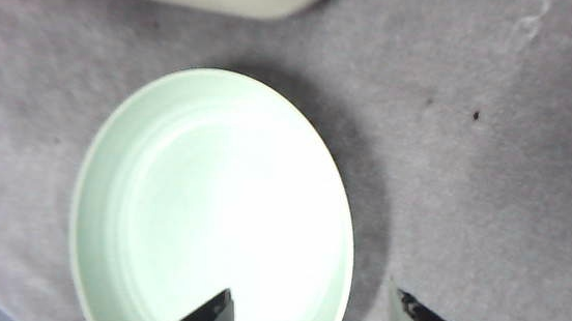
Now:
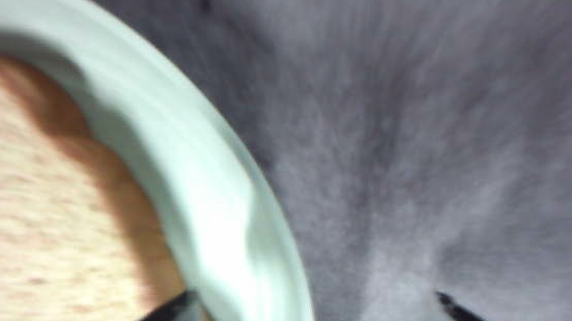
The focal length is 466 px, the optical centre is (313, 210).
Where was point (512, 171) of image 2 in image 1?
out of view
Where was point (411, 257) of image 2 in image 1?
out of view
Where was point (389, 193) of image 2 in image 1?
out of view
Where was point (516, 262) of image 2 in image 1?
out of view
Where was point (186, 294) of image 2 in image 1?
on the gripper
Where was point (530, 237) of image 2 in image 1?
out of view
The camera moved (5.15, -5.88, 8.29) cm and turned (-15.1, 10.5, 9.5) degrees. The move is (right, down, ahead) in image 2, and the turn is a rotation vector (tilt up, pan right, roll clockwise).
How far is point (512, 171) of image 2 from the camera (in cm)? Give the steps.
Same point in image 1: out of view, so can't triangulate
Depth by eye ≈ 13.4 cm
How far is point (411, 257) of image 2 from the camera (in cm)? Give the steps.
Same point in image 1: out of view, so can't triangulate
Depth by eye ≈ 14.9 cm
